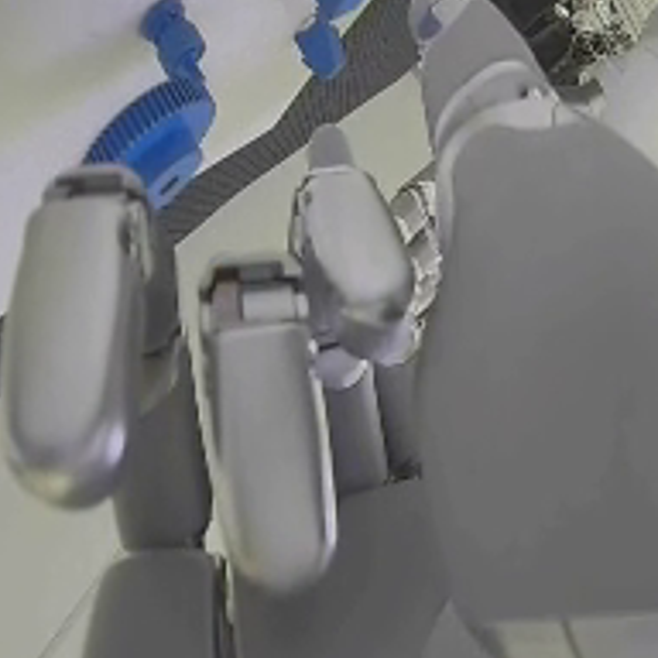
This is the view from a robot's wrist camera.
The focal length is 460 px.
**Judge whether the blue gear seen at (155, 138) lies more than 400 millimetres away from the camera.**
no

**How much distance separates the camera from point (114, 97)? Answer in millimeters. Digits only.**
140

**What depth would a depth sensor at the camera report for point (66, 63)? Answer in millimeters. Digits only.**
105

**So how far away from us is point (258, 118) in this picture? Answer in millimeters. Digits only.**
286

